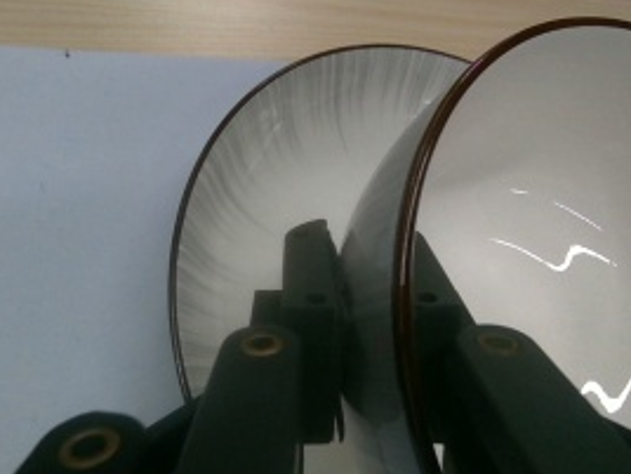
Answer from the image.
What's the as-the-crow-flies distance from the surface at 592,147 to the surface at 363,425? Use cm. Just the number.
8.0
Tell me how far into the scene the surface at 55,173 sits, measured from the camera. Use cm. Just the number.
14.8
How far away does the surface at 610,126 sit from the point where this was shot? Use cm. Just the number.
10.7
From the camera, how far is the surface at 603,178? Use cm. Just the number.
11.8
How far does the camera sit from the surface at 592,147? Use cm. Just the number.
11.3
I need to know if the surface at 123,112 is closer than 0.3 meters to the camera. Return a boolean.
True
